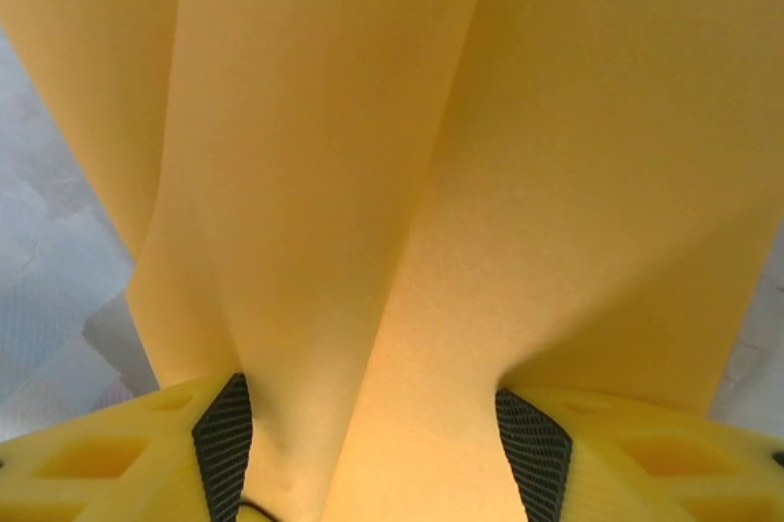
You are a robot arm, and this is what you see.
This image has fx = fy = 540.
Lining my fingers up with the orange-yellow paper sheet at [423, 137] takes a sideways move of 0.4 centimetres right.
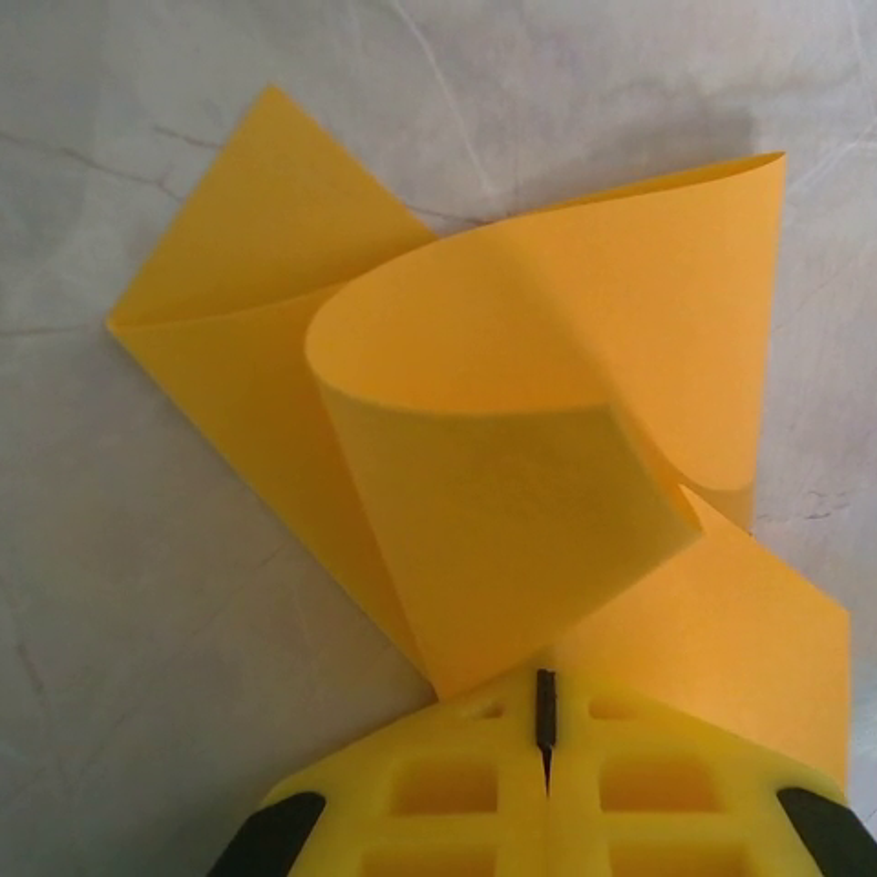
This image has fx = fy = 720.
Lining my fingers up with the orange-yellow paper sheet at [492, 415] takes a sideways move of 0.5 centimetres left.
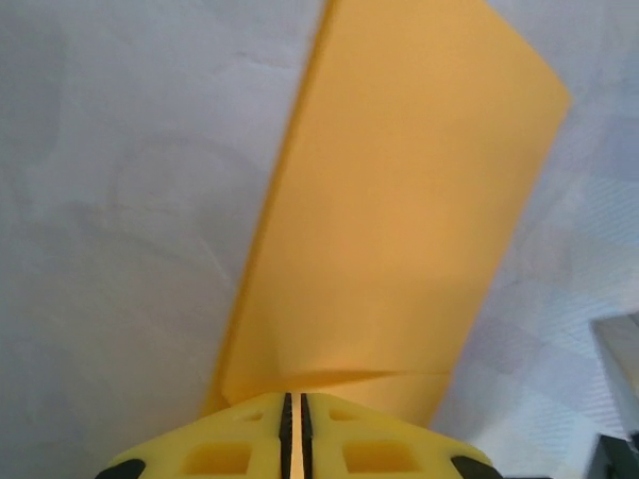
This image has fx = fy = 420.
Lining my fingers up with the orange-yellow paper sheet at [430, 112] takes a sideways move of 3.4 centimetres right.
